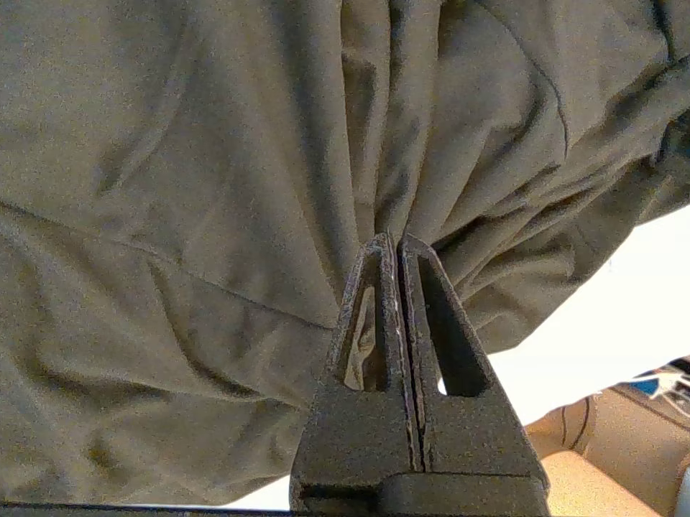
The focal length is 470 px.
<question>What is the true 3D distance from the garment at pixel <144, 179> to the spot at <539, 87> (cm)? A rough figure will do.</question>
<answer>16cm</answer>
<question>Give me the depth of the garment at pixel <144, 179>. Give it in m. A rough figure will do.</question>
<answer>0.16m</answer>
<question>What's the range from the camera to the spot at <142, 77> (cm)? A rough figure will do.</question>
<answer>15cm</answer>
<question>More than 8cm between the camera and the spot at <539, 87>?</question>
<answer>Yes</answer>
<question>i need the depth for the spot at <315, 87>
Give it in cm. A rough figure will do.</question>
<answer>16cm</answer>
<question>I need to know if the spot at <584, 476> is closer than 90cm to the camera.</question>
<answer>No</answer>
